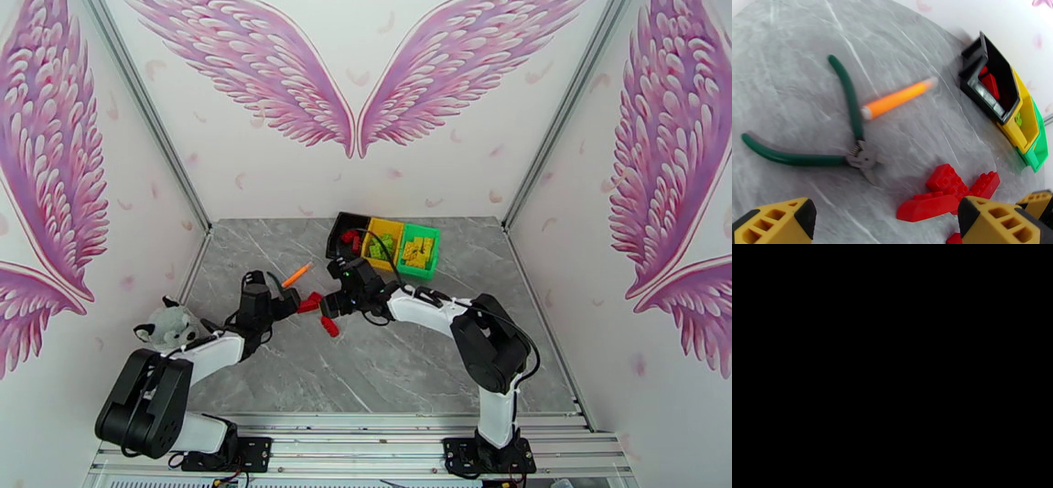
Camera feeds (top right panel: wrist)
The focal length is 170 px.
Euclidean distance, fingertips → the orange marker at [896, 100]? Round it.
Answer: 5 inches
